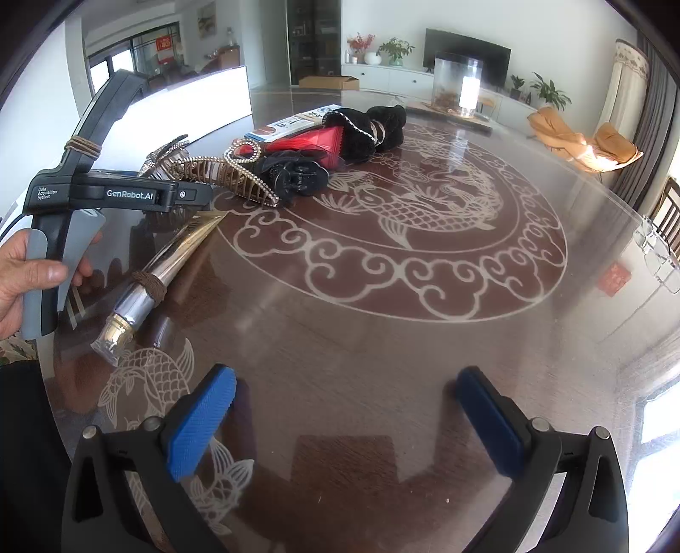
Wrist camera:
* **range the silver tube at <166, 272> to pixel <181, 131> (centimeters):** 33.0
* **straight-line distance pixel <454, 133> to pixel <418, 298> (centimeters):** 31.8
* **distance camera to the silver tube at <166, 272> (centimeters):** 13.6
* **pixel <454, 475> → pixel <244, 437> length (centimeters):** 9.4
* **camera-to-pixel <290, 143> distance (centimeters):** 19.6
* **pixel <244, 437> depth estimate (centimeters):** 9.6
* **spatial distance pixel <525, 127> to pixel <290, 143> (centimeters):** 277.2
* **pixel <454, 133> distance from viewpoint (centimeters):** 31.2
